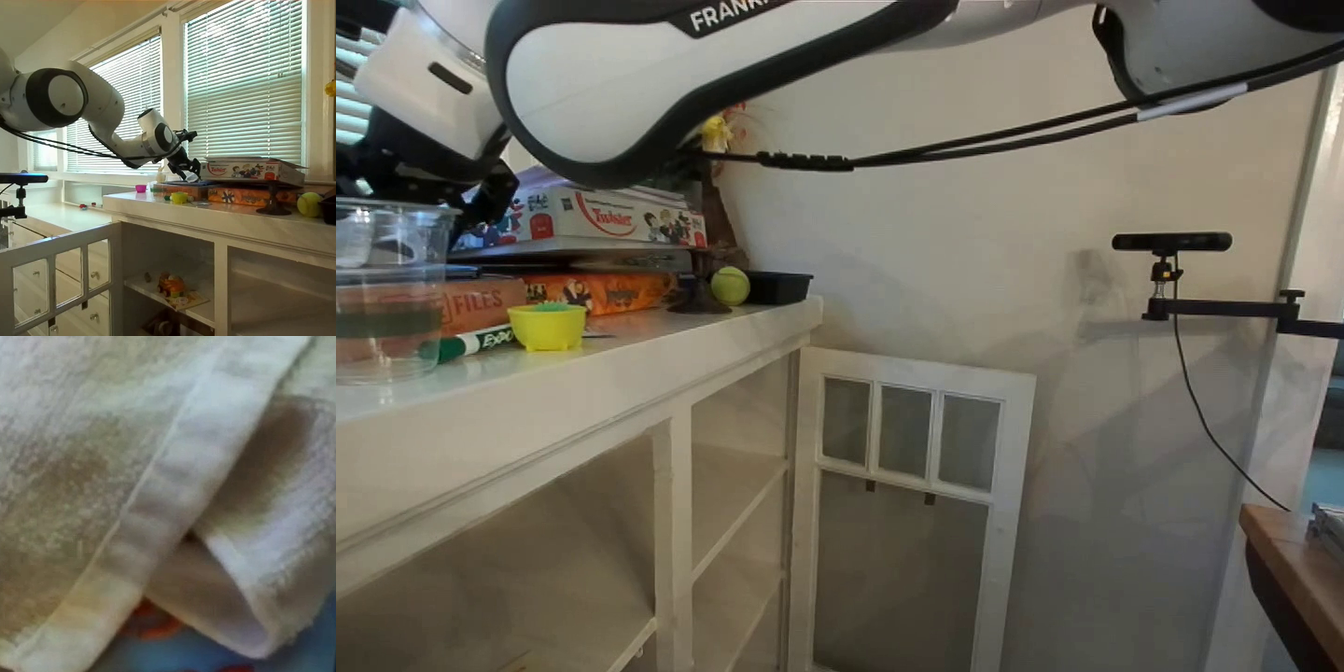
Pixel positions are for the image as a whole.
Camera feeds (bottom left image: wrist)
Need depth of the point at [32, 667] from the camera. Around 15.6 cm.
Compute the depth of the point at [268, 491] in camera coordinates. Around 16.6 cm.
So how far is the point at [32, 667] from the point at [251, 510]? Around 5.8 cm.
Camera distance of the point at [251, 510]? Around 16.5 cm.
From the camera, how far is the point at [169, 386]? Around 16.1 cm.
How far away does the point at [164, 369] sit from the point where this was shot? Around 16.3 cm.
How far does the camera sit from the point at [109, 625]? Around 15.9 cm.
